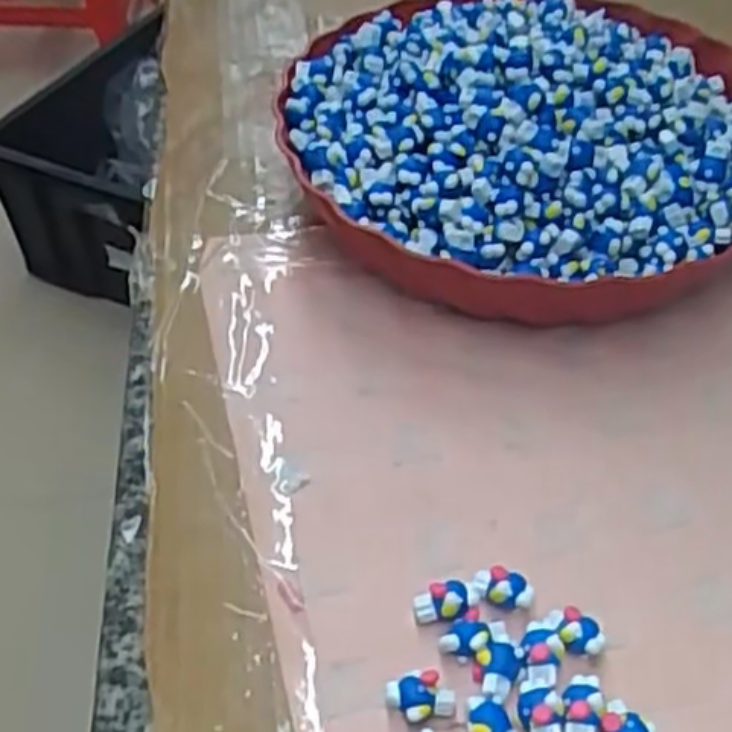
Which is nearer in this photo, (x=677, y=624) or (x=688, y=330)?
(x=677, y=624)

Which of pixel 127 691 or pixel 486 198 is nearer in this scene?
pixel 127 691

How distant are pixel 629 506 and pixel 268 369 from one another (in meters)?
0.162

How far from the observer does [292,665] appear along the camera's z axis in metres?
0.322

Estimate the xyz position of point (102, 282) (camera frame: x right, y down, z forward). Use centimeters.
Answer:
(-41.3, -12.9, 161.5)

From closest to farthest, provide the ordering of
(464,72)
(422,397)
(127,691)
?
(127,691)
(422,397)
(464,72)

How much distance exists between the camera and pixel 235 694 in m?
0.316

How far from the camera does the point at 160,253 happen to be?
18.89 inches

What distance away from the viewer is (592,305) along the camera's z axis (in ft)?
1.368

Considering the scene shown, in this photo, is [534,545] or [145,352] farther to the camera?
[145,352]

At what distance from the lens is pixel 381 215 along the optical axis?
44.1 centimetres

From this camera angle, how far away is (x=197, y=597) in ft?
1.129

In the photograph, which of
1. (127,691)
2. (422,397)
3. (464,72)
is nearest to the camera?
(127,691)

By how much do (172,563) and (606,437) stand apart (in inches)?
6.99

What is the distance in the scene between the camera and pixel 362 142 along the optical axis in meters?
0.464

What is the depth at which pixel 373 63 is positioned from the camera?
51.0 cm

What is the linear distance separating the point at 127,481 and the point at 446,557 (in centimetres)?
13.0

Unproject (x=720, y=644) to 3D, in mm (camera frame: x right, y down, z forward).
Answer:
(123, 96, 327)

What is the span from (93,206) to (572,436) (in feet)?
3.976

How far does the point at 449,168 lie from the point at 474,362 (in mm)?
86

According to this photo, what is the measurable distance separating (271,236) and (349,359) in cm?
9.5

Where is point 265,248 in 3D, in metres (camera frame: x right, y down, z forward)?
(-0.047, -0.055, 0.484)

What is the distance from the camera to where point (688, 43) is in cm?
53.7
